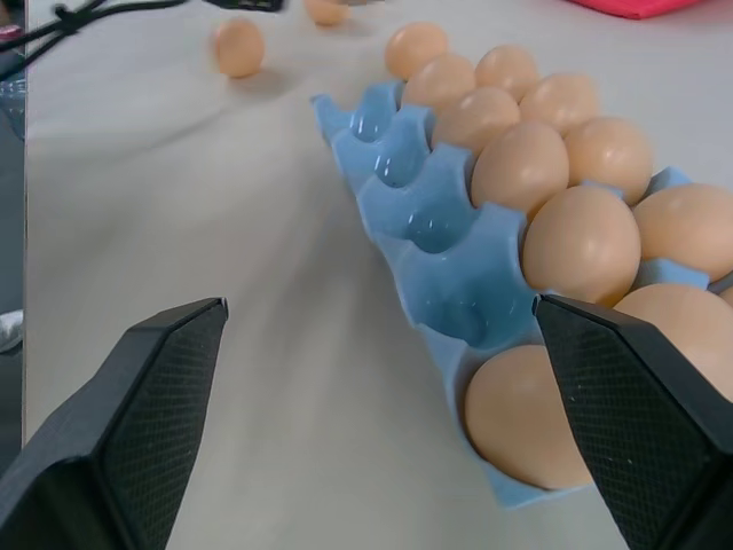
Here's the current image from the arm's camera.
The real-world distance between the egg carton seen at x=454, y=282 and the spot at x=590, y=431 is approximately 9 cm.
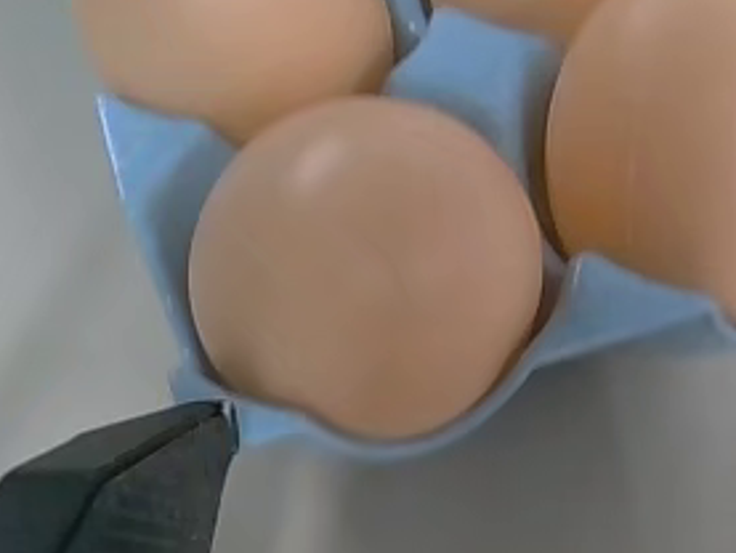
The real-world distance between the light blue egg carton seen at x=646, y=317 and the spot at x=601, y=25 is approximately 4 cm.
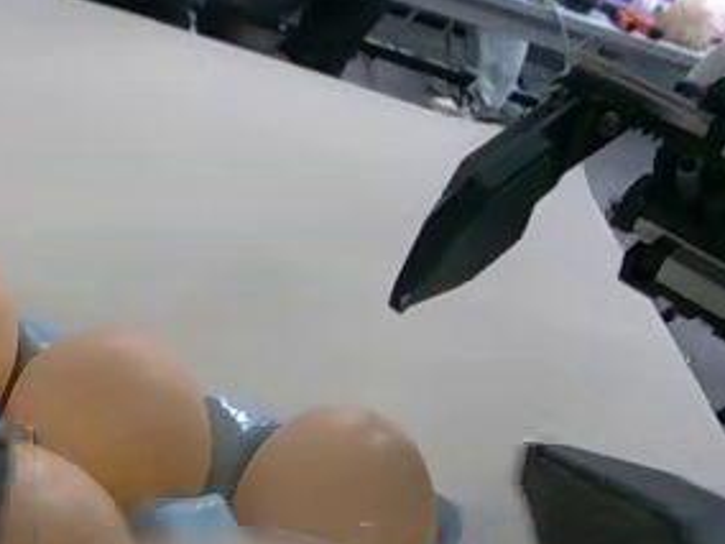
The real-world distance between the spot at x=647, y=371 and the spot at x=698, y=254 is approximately 18 cm.
